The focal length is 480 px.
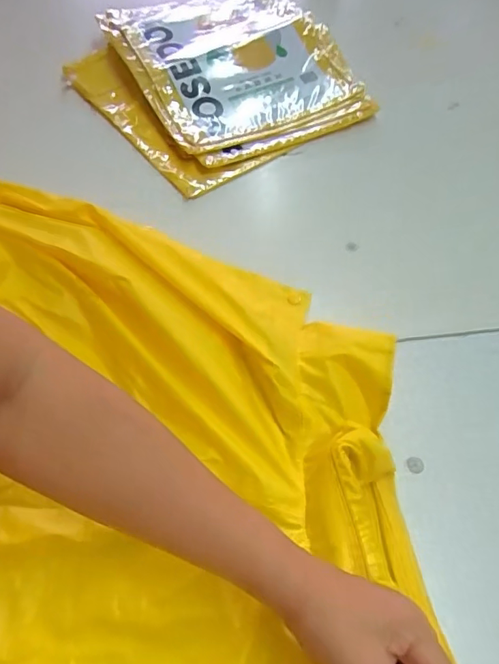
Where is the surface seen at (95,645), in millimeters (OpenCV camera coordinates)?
(-108, 218, 346)

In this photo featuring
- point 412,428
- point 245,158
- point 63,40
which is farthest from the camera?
point 63,40

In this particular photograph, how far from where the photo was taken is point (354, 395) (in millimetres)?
433

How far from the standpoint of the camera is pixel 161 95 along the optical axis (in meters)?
0.630

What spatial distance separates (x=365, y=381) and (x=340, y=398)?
2.7 centimetres

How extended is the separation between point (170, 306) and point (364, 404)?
19.2cm

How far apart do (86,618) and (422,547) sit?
0.851 ft

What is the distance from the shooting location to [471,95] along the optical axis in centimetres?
68.9

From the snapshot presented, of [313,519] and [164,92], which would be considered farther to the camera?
[164,92]

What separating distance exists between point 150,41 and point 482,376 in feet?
2.045

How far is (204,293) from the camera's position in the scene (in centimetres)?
45.5

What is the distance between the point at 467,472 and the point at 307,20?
0.653 m

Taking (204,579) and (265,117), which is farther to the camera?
(265,117)

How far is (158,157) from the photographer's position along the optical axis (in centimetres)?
60.0

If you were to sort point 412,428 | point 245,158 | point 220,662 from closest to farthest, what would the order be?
point 220,662 < point 412,428 < point 245,158

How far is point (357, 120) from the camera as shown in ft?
2.154

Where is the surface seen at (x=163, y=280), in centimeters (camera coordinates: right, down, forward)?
(-8.2, -5.0, 45.3)

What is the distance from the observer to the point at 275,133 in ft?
2.068

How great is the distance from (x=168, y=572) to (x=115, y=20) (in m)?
0.737

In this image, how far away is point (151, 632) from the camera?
0.350 metres

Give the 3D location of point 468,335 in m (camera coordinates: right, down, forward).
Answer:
(0.219, 0.002, 0.507)

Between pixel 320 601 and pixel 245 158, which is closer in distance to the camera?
pixel 320 601

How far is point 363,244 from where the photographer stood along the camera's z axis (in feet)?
1.831
